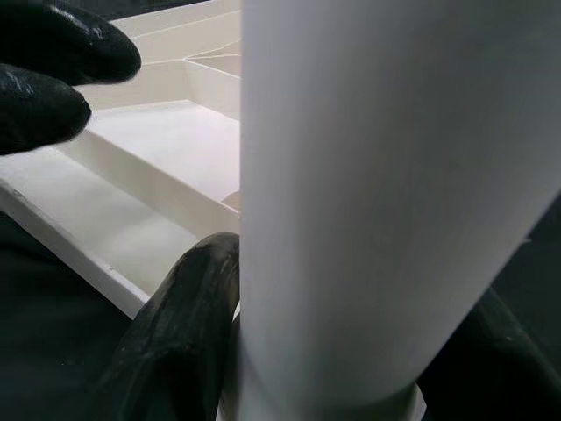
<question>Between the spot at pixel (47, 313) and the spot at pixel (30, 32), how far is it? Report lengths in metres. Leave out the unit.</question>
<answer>0.108</answer>
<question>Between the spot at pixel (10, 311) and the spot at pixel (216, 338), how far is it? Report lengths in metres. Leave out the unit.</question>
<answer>0.133</answer>
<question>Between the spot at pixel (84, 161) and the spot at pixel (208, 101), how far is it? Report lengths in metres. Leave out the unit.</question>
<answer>0.103</answer>
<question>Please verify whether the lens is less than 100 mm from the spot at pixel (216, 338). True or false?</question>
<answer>true</answer>
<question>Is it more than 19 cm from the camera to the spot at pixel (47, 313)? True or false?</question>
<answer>false</answer>
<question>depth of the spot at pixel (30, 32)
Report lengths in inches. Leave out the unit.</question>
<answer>4.4</answer>
